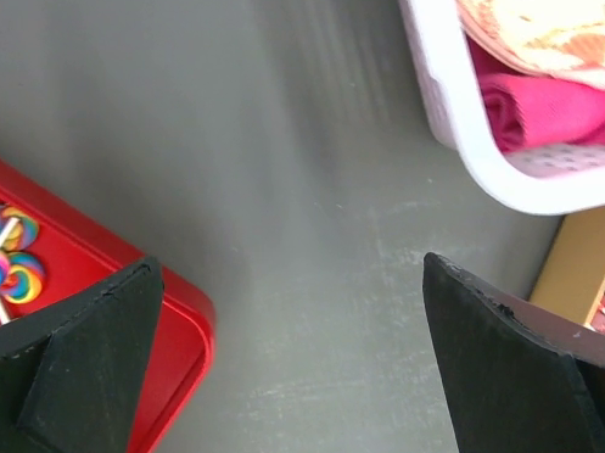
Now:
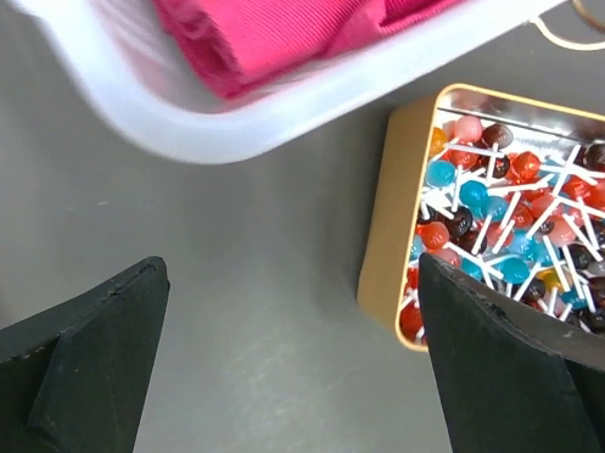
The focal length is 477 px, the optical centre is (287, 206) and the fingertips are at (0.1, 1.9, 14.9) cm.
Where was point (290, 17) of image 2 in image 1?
[567, 110]
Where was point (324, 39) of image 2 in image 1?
[587, 132]
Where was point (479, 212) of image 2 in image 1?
out of view
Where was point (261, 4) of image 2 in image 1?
[545, 94]
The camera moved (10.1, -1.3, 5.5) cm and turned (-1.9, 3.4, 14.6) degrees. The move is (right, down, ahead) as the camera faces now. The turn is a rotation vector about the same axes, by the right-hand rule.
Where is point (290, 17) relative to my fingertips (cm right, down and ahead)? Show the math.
In image 1: (567, 110)
Lens distortion: small
With the camera's turn undone = (567, 110) rotated by (1.9, -3.4, -14.6) degrees = (499, 34)
Parallax in x = 499 − 290 = 209 px
Pixels from centre = 499 − 287 = 212 px
Depth = (focal length × move right − pixels from centre × move ahead) ÷ parallax = (477 × 10.1 − 212 × 5.5) ÷ 209 = (4817.7 − 1166) ÷ 209 = 3651.7 ÷ 209 = 17.5 cm
Right of the camera = (x − centre x) × depth ÷ focal length = (290 − 287) × 17.5 ÷ 477 = 0.1 cm
Down from the camera = (y − centre y) × depth ÷ focal length = (17 − 206) × 17.5 ÷ 477 = -6.9 cm
Offset = (right, down, depth) − fingertips = (0.1, -6.9, 17.5) − (0.1, 1.9, 14.9) = (0.0, -8.8, 2.6) cm
If I closed now, would that point be between the fingertips? no
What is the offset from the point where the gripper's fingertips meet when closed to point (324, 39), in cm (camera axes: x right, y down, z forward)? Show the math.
In image 1: (587, 132)
Lens distortion: small
With the camera's turn undone = (587, 132) rotated by (1.9, -3.4, -14.6) degrees = (522, 51)
Parallax in x = 522 − 324 = 198 px
Pixels from centre = 522 − 287 = 235 px
Depth = (focal length × move right − pixels from centre × move ahead) ÷ parallax = (477 × 10.1 − 235 × 5.5) ÷ 198 = (4817.7 − 1292.5) ÷ 198 = 3525.2 ÷ 198 = 17.8 cm
Right of the camera = (x − centre x) × depth ÷ focal length = (324 − 287) × 17.8 ÷ 477 = 1.4 cm
Down from the camera = (y − centre y) × depth ÷ focal length = (39 − 206) × 17.8 ÷ 477 = -6.2 cm
Offset = (right, down, depth) − fingertips = (1.4, -6.2, 17.8) − (0.1, 1.9, 14.9) = (1.3, -8.1, 2.9) cm
If I closed now, would that point be between the fingertips? no
